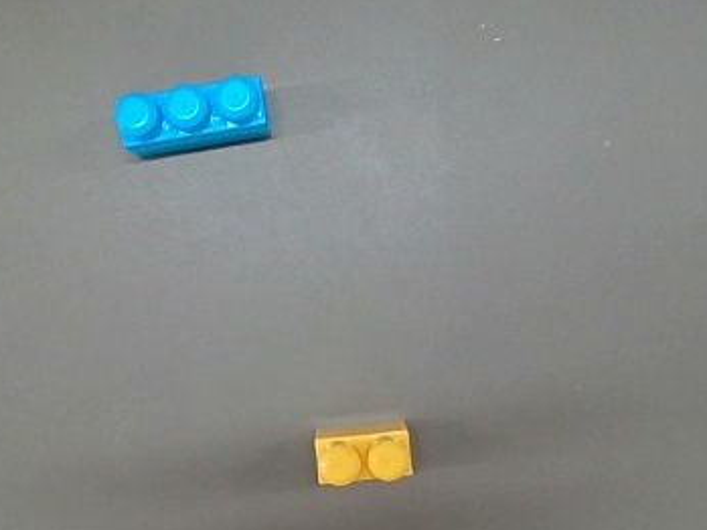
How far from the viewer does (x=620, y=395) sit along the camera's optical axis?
55.2 centimetres

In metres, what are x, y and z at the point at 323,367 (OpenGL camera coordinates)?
(-0.021, -0.072, -0.546)

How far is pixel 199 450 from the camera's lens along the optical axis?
542 mm

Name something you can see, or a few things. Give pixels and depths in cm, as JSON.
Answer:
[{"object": "yellow block", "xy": [363, 452], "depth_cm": 50.7}, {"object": "blue brick", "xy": [191, 114], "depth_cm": 50.0}]

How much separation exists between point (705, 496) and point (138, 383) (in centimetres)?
40.8

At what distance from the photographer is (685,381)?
0.554 metres

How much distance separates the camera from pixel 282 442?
54.4cm

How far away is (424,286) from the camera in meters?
0.549

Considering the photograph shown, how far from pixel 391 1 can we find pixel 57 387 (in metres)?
0.352

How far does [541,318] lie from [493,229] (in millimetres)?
70

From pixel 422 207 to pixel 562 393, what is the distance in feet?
0.532

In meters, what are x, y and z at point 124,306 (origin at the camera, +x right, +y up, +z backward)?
(-0.161, -0.029, -0.542)

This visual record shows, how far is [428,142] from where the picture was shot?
1.810ft

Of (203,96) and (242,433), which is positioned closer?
(203,96)

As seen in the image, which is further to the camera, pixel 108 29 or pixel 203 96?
pixel 108 29

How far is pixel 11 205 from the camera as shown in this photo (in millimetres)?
541

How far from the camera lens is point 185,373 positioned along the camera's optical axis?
0.542 metres
